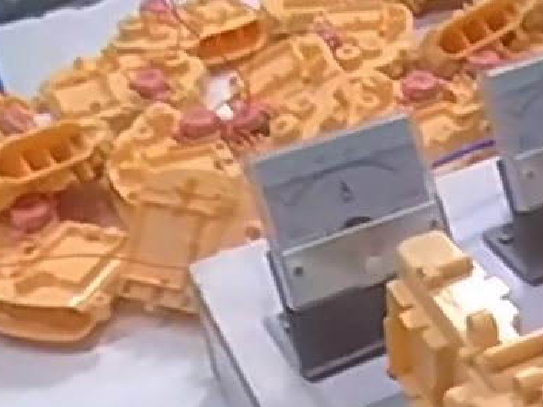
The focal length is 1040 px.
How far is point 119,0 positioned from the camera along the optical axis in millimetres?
831

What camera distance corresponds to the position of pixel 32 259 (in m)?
0.52

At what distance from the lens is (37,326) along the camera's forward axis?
510 mm

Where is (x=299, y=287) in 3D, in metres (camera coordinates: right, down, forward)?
(0.010, 0.029, 0.364)

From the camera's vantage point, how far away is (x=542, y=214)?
398 millimetres

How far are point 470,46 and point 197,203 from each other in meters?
0.22

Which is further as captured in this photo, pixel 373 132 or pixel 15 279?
pixel 15 279

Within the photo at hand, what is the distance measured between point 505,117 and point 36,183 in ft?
0.86

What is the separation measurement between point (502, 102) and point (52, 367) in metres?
0.25

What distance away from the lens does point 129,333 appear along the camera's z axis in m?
0.52

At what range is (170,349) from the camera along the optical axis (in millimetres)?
505

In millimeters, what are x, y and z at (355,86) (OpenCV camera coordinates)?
(51, -71, 627)

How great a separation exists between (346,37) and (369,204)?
12.33 inches

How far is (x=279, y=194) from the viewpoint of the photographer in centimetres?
36.8

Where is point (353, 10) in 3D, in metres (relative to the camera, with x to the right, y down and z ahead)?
(0.056, -0.131, 0.706)

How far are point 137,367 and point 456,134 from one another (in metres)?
0.19

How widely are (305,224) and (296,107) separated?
23.6cm

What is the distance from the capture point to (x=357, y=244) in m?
0.37

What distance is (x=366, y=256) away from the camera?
0.37m
